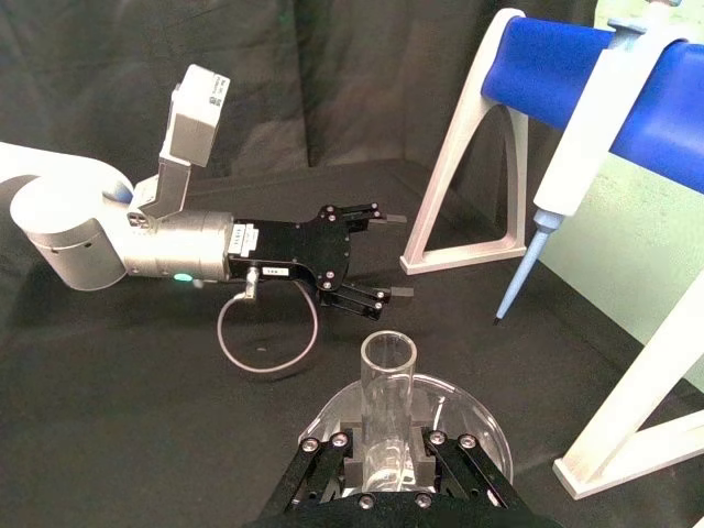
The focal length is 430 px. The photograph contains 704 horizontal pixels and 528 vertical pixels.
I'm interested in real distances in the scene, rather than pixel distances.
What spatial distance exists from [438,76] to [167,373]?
628 millimetres

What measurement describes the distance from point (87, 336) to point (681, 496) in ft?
1.68

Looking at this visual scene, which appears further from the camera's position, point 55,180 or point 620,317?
point 620,317

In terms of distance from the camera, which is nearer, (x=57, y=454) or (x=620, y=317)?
(x=57, y=454)

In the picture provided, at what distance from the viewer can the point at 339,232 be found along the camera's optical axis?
1.190 feet

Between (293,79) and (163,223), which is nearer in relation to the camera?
(163,223)

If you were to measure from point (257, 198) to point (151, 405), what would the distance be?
394mm

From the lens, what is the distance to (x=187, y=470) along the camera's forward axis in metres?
0.31

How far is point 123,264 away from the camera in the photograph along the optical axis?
336 mm

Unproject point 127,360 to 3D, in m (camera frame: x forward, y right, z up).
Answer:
(0.397, -0.207, -0.088)

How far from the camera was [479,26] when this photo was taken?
2.277 ft

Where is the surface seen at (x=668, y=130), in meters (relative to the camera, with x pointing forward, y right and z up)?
(0.251, 0.185, 0.079)

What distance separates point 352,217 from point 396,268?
6.26 inches

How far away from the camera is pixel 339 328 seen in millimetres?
435

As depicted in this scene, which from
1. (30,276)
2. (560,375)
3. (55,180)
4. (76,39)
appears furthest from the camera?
(76,39)

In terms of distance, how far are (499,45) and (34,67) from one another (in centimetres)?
60.4

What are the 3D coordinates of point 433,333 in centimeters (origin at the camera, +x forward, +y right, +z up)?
(43.6, 8.3, -6.9)

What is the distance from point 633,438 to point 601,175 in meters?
0.56

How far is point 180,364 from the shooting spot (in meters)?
0.39

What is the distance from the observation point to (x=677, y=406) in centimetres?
36.1

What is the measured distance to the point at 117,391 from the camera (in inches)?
14.55

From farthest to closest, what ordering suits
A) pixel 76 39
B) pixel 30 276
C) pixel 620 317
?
1. pixel 620 317
2. pixel 76 39
3. pixel 30 276

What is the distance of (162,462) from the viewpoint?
31.8 cm
